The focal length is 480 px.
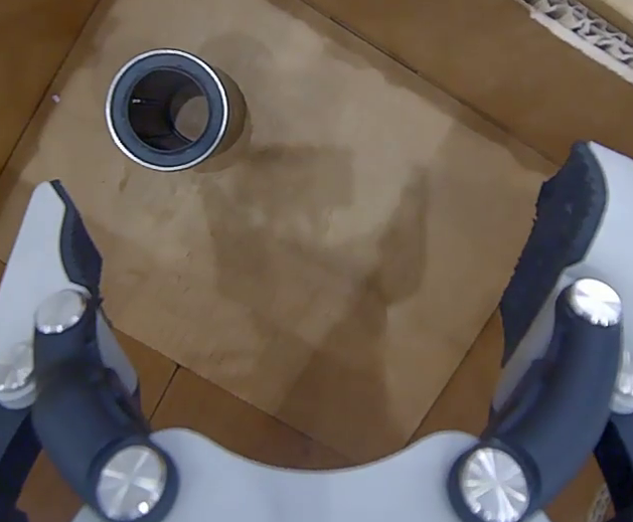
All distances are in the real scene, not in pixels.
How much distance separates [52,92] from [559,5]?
25.5cm

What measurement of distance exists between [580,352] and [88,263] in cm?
9.1

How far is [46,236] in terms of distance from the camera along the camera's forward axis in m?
0.098

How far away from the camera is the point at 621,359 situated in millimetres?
75

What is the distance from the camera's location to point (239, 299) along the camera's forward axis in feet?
0.937

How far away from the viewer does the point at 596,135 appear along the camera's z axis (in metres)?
0.179

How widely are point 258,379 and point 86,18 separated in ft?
0.733

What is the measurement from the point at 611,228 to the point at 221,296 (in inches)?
9.16

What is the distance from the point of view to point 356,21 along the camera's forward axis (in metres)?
0.221

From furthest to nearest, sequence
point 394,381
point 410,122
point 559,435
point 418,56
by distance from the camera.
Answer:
point 394,381, point 410,122, point 418,56, point 559,435

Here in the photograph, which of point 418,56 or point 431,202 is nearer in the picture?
point 418,56

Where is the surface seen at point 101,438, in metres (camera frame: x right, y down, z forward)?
(-0.029, 0.023, 0.069)

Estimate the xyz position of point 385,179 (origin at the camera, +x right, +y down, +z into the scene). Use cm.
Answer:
(3.6, -4.6, 26.7)

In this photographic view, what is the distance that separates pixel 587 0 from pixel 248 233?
8.15 inches

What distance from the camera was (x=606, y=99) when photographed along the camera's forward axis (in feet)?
0.460

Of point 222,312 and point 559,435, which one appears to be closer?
point 559,435

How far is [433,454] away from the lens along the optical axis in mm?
69

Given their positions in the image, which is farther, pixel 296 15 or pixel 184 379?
pixel 184 379

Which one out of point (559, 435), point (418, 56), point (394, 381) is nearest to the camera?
point (559, 435)

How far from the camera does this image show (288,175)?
0.266 metres

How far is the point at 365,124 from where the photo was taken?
0.848 ft

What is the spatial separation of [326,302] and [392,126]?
107 millimetres

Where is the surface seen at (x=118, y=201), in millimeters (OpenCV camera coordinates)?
(-113, -33, 270)
